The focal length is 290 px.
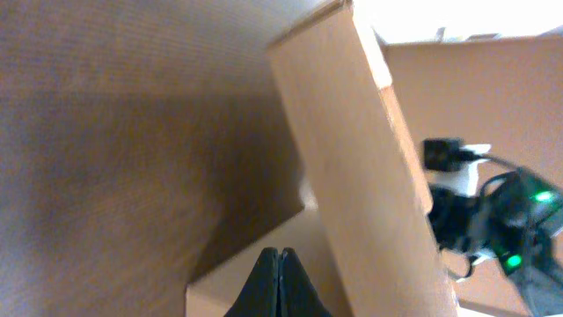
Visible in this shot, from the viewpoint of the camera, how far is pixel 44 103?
93 mm

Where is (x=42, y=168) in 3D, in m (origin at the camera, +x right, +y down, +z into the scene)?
(-0.080, 0.003, 0.094)

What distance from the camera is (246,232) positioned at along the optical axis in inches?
8.48

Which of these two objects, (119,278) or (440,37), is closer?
(119,278)

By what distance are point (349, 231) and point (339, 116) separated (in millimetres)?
46

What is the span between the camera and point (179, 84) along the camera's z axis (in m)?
0.144

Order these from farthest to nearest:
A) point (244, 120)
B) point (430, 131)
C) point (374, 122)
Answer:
point (430, 131) > point (244, 120) > point (374, 122)

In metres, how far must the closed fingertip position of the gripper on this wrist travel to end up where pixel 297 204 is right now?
0.209

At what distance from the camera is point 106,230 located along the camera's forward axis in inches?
4.56

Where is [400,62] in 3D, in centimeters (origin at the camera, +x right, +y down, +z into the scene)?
(36.1, -29.7, 86.7)

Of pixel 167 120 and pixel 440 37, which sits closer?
pixel 167 120

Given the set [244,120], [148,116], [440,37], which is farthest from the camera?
[440,37]

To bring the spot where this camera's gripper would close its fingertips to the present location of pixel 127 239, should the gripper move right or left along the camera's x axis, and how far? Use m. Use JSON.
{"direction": "left", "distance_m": 0.067}

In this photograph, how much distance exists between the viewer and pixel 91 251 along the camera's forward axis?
0.111m

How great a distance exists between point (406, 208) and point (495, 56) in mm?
898

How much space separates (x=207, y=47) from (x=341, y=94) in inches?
3.53

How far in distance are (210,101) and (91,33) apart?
0.070 meters

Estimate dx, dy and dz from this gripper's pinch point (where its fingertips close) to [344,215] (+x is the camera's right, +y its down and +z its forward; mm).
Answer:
(26, -11, 20)

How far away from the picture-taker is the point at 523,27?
2.091 feet

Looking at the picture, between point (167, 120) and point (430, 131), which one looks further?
point (430, 131)

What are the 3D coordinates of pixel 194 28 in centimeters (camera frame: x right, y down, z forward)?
(-4.6, -6.9, 15.0)

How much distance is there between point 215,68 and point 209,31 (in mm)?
20

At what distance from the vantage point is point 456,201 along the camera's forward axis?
1.095 feet

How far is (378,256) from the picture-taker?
112mm

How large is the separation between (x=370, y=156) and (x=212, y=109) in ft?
0.328

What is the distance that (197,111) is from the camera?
0.516ft

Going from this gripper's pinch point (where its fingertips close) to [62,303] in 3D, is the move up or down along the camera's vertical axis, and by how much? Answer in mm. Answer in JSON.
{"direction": "down", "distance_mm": 19}
